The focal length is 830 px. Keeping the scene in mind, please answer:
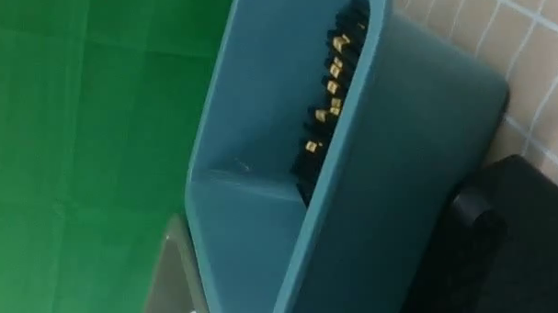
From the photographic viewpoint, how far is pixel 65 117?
655 mm

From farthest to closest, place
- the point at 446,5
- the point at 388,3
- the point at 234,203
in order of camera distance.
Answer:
the point at 234,203 > the point at 446,5 > the point at 388,3

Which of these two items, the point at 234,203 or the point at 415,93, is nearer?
the point at 415,93

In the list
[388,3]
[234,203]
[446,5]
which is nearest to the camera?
[388,3]

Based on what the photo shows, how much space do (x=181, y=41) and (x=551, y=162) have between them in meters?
0.362

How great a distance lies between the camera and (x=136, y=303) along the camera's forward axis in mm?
722

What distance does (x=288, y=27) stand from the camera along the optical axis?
634 millimetres

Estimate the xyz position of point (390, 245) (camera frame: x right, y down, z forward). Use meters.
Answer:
(0.055, 0.044, 0.411)

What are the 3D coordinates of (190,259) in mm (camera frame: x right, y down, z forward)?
(-61, 72, 585)

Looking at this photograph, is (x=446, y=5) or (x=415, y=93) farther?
(x=446, y=5)

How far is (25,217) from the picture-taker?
673 mm

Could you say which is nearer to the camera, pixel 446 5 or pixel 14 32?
pixel 446 5

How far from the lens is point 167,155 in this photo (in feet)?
2.242

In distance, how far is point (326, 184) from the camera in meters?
0.369

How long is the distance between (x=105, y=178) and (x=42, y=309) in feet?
0.415

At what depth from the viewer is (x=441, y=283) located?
1.346 feet

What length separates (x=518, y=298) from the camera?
13.97 inches

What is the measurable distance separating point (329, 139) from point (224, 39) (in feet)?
0.356

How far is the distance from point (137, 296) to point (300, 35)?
0.265 metres

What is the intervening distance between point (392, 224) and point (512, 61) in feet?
0.336

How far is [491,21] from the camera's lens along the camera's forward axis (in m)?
0.446

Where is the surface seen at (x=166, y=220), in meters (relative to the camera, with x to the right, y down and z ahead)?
(-0.093, 0.054, 0.704)

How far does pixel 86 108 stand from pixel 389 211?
1.079 feet
